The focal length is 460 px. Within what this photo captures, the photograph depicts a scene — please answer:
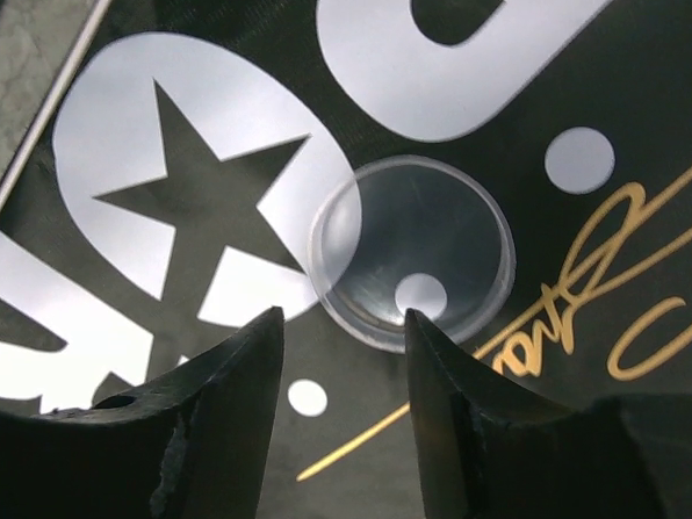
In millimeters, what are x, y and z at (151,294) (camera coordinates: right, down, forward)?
(-73, 13, 172)

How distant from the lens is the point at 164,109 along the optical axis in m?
0.144

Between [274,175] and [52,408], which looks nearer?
[274,175]

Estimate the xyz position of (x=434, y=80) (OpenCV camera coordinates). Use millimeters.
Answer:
(26, -53, 134)

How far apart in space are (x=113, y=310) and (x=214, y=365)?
9.9 centimetres

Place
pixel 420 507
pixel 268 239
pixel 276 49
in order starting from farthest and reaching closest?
pixel 420 507
pixel 268 239
pixel 276 49

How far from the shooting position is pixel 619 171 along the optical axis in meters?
0.136

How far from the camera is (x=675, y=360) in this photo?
15.1cm

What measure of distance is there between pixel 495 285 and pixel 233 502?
4.08 inches

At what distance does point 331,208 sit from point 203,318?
0.067 m

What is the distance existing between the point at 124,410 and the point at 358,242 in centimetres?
9.8

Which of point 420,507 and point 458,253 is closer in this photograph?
point 458,253

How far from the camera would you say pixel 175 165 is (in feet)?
0.497

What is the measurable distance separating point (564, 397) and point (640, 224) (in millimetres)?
66

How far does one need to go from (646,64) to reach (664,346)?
0.091 m

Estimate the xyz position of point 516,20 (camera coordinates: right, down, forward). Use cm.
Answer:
(4.7, -6.6, 12.5)

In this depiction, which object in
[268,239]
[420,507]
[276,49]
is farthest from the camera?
[420,507]

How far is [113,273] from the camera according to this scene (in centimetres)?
16.9

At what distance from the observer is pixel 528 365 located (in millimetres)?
159

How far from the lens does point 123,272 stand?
0.169 m

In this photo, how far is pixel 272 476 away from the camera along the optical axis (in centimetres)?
19.5

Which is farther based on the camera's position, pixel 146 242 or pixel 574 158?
pixel 146 242

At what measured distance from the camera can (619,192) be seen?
13.8cm
